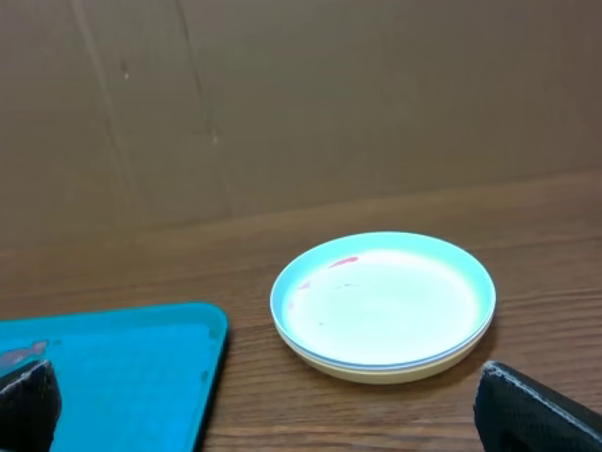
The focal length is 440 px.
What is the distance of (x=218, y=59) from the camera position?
0.55 meters

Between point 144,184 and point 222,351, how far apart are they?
1.169 feet

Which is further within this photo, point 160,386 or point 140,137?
point 140,137

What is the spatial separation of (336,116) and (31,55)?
42.4 centimetres

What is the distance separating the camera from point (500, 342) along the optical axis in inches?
13.49

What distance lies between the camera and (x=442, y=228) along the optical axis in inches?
20.15

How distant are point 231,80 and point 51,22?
250mm

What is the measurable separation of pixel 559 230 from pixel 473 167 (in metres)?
0.16

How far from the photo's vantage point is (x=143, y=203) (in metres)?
0.65

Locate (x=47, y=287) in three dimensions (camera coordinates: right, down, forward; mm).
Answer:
(-335, 81, 548)

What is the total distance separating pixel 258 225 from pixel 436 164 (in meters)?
0.25

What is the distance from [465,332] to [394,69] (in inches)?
13.48

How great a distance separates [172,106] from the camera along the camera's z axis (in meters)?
0.58

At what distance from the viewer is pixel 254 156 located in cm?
60.7

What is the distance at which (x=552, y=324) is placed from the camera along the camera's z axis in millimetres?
351

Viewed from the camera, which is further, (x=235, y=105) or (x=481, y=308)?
(x=235, y=105)

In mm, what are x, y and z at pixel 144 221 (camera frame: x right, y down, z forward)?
(-245, -7, 664)

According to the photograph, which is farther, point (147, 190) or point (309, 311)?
point (147, 190)

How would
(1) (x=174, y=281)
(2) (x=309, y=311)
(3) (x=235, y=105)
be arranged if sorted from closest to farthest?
(2) (x=309, y=311) < (1) (x=174, y=281) < (3) (x=235, y=105)

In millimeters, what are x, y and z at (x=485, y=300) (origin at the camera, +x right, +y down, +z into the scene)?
(145, 59, 356)

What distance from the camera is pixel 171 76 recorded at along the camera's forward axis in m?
0.56

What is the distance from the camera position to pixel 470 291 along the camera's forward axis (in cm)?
38.2

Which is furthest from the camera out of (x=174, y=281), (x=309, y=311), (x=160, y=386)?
(x=174, y=281)
